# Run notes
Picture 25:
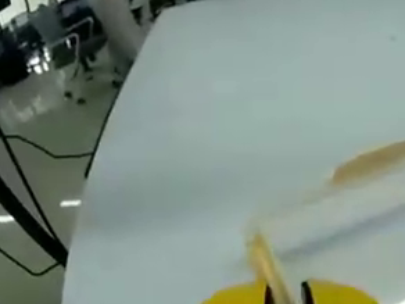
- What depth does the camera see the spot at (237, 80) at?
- 17 inches.
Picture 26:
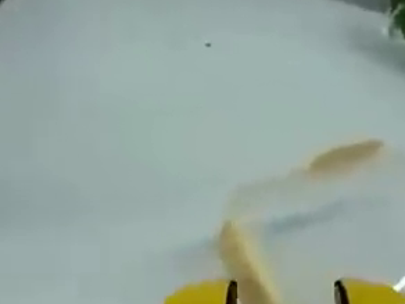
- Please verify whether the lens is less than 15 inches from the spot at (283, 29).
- No.
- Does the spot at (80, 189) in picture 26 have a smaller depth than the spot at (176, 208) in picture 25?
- Yes.
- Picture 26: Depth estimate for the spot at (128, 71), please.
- 15 inches.
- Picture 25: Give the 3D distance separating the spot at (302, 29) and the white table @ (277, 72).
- 8 inches.
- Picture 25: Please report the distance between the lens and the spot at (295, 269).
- 7 inches.
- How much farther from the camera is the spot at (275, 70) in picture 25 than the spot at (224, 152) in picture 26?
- 6 inches.
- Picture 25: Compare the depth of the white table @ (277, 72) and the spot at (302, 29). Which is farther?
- The spot at (302, 29).
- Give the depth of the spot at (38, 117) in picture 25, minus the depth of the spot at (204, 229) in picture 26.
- 90 inches.
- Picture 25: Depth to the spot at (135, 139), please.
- 15 inches.
